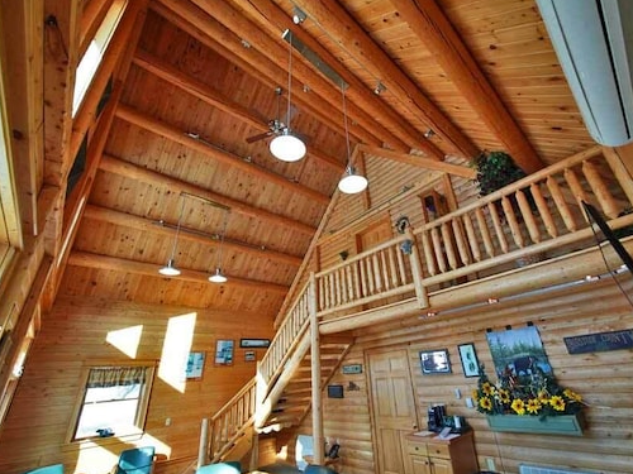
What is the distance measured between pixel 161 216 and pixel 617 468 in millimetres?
8388

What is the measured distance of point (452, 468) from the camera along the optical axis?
370 centimetres

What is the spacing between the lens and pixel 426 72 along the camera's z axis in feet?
11.5

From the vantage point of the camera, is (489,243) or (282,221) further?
(282,221)

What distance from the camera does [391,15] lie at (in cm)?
293

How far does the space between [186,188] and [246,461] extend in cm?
642

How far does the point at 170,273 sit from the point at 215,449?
12.5ft

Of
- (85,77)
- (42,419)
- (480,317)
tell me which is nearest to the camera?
(85,77)

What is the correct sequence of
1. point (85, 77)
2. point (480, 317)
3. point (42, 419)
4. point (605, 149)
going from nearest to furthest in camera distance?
point (605, 149) < point (85, 77) < point (480, 317) < point (42, 419)

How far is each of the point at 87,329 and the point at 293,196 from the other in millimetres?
5262

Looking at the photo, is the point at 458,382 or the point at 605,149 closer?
the point at 605,149

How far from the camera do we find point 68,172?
9.90 feet

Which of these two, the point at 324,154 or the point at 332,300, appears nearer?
the point at 332,300

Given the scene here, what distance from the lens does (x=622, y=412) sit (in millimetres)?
3015

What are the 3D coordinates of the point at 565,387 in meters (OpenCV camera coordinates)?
(3.07, 1.85, 3.41)

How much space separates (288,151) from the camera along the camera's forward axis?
366 cm

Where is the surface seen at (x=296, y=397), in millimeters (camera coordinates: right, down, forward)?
(-369, 3442, 6577)

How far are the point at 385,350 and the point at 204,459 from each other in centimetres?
421

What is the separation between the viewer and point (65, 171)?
8.29ft

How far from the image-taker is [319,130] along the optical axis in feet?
24.3

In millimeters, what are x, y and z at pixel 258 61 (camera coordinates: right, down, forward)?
(-835, -2681, 4840)

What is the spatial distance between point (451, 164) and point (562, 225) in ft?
7.24

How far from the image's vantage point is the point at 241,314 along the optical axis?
29.4ft
